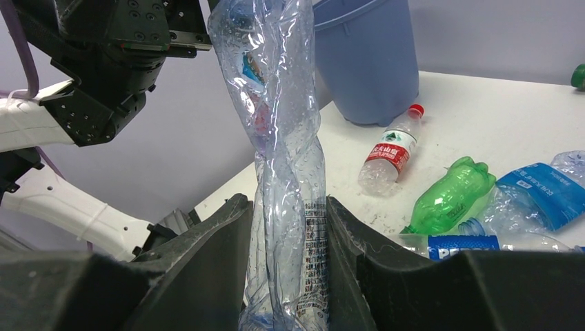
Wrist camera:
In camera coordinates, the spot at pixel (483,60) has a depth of 0.669 m.
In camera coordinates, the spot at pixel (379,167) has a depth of 0.542 m.
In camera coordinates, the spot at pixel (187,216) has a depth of 0.799 m.
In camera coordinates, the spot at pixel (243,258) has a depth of 0.120 m.
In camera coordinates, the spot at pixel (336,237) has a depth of 0.098 m.
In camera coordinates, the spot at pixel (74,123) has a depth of 0.298 m.
